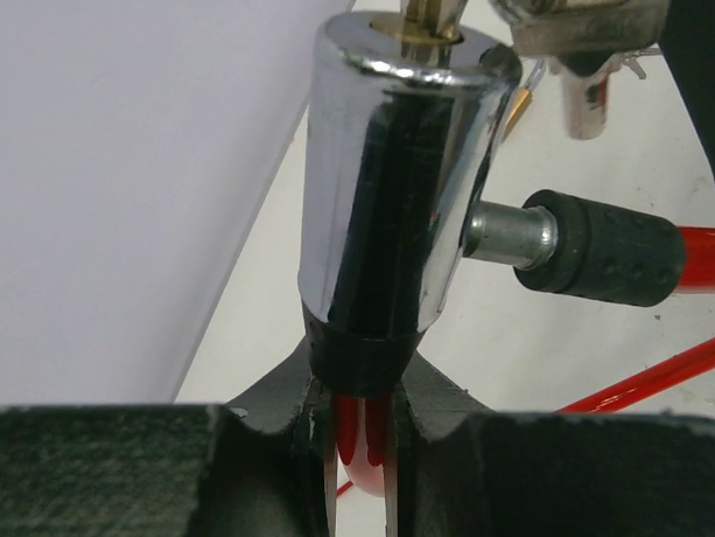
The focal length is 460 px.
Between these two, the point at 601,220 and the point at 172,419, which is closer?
the point at 172,419

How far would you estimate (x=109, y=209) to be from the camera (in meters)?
0.504

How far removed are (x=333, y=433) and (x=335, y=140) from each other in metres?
0.061

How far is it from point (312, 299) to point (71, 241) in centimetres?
50.2

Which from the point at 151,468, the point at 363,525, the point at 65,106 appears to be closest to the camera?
the point at 151,468

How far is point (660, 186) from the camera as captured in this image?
338mm

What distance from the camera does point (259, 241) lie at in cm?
59.4

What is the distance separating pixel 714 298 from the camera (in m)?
0.297

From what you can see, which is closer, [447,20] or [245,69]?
[447,20]

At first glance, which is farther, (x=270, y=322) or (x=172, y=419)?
(x=270, y=322)

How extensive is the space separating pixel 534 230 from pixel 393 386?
4.0cm

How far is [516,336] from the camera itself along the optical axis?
1.195ft

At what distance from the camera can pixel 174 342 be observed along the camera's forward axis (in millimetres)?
603

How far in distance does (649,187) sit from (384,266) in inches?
13.87

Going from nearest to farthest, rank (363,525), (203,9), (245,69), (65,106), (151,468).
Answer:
1. (151,468)
2. (363,525)
3. (65,106)
4. (203,9)
5. (245,69)

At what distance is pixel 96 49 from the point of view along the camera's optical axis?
1.503 feet

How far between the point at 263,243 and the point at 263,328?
0.115 metres

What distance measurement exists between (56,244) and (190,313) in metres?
0.182

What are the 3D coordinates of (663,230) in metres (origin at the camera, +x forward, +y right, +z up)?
(0.079, 0.054, 0.007)

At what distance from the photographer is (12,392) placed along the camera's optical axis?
0.481m

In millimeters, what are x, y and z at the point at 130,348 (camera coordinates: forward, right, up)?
(561, -280, -98)

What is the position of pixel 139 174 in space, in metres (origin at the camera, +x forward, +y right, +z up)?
(0.518, -0.247, 0.106)

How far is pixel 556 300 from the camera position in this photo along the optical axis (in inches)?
13.98
